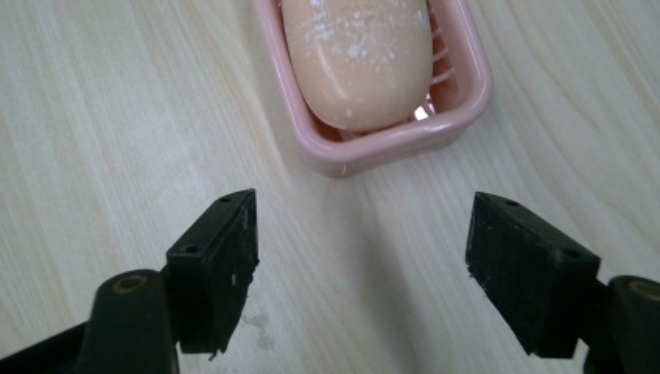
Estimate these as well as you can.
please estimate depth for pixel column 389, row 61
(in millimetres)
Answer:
127 mm
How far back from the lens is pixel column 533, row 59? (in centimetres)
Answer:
17.2 cm
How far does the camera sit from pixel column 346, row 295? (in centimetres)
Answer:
16.0 cm
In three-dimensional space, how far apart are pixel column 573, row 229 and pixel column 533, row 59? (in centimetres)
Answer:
8.7 cm
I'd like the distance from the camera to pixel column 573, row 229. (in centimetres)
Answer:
16.1 cm
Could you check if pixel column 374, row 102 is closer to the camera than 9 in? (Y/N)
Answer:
Y
